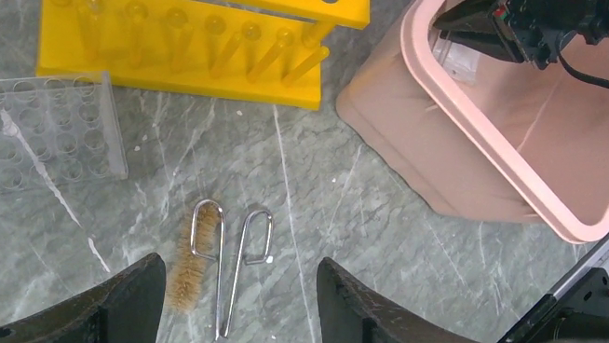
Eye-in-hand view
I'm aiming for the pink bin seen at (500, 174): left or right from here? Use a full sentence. With the gripper as reference, the pink bin sits to the right.
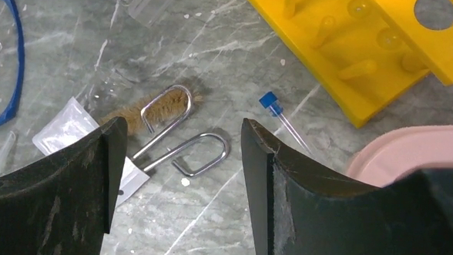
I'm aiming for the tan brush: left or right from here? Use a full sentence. With the gripper as reference, the tan brush sits to the left.
